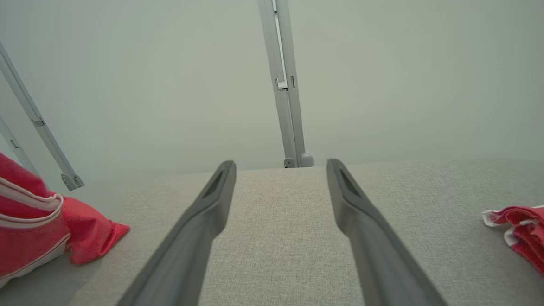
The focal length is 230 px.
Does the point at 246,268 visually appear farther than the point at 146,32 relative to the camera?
No

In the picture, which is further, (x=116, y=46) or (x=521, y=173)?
(x=116, y=46)

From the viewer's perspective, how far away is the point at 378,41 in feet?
1.924

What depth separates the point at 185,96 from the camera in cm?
75.2

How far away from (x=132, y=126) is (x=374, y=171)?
2.763 feet

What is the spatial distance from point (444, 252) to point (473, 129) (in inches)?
22.76

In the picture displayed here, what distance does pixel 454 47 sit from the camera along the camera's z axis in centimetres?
55.7

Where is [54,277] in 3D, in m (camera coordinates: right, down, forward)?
(-0.304, 0.174, 0.307)

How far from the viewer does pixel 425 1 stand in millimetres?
526

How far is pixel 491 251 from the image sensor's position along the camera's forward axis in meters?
0.236

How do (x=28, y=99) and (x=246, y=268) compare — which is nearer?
(x=246, y=268)

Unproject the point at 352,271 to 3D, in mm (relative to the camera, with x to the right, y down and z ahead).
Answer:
(86, 127, 244)

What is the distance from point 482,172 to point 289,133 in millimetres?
490

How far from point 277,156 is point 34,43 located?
38.04 inches

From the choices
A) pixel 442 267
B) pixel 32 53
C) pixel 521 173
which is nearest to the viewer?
pixel 442 267

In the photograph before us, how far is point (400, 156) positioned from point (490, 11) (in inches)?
16.64

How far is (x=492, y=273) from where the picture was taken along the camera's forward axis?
0.216m

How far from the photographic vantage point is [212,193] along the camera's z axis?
0.090 metres

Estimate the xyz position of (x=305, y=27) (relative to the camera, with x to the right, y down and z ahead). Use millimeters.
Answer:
(90, -338, 606)

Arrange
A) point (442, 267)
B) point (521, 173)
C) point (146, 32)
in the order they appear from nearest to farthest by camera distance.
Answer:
1. point (442, 267)
2. point (521, 173)
3. point (146, 32)

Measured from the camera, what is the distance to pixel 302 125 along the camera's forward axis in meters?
0.737

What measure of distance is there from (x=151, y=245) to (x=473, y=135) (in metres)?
0.839

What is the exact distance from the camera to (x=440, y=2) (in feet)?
1.711
